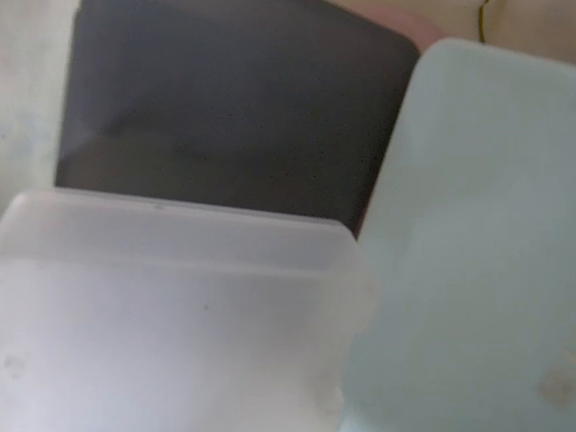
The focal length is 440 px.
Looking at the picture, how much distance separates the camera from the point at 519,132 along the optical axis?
3.61 inches

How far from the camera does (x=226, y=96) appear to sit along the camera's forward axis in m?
0.116

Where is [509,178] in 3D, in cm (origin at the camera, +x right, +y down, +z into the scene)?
(4.4, -0.7, 9.0)

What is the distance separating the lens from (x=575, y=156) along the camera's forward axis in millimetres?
83

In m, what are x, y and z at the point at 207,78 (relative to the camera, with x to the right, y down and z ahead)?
(-0.020, -0.032, 0.113)

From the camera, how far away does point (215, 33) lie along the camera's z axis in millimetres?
112

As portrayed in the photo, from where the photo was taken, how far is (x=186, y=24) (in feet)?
0.359

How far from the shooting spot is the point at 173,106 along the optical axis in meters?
0.113

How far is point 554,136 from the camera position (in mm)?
87

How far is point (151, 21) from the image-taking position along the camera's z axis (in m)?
0.107

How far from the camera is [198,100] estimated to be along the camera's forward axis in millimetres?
114
